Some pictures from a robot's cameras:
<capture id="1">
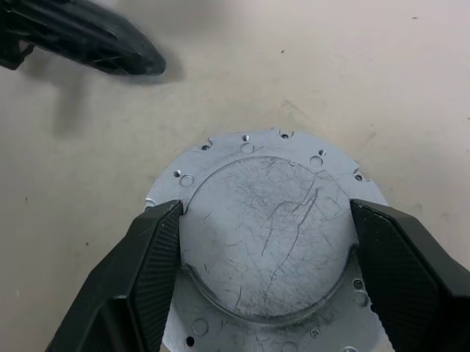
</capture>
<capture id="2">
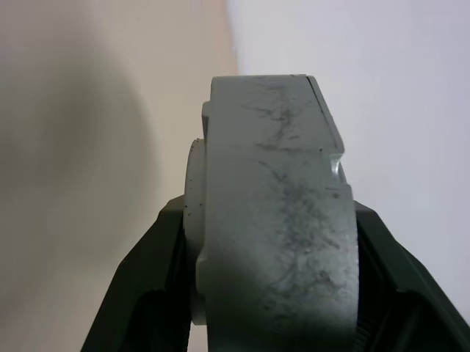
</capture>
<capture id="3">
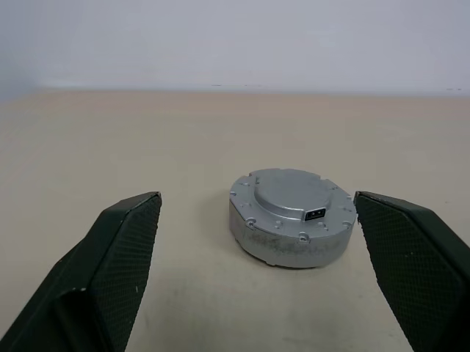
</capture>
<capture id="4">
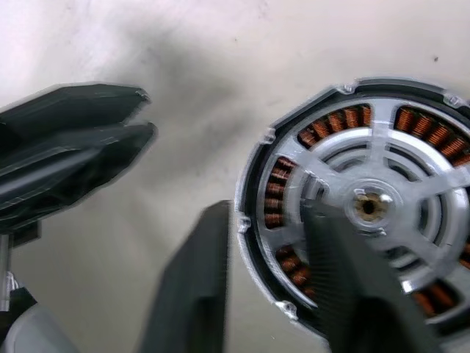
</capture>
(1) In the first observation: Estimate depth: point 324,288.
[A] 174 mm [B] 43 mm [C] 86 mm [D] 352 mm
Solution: C
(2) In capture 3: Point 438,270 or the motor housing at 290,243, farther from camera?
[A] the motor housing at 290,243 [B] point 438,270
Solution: A
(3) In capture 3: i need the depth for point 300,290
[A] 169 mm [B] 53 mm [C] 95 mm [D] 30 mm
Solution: A
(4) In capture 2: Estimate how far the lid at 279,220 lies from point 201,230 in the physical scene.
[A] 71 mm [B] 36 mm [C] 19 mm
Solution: C
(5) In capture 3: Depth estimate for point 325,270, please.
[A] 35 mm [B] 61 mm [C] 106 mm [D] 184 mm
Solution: D
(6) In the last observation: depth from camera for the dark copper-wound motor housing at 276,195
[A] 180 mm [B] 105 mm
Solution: B
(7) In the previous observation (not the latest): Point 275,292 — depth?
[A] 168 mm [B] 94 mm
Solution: A
